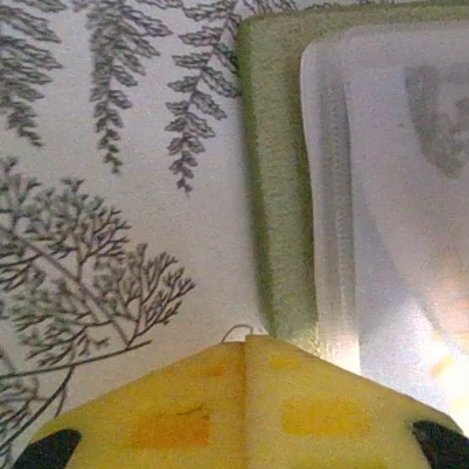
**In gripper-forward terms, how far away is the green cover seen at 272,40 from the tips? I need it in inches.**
0.9 in

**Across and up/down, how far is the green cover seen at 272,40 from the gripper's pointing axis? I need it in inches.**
right by 0.2 in / up by 2.0 in

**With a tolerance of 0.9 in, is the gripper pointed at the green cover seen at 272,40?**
no

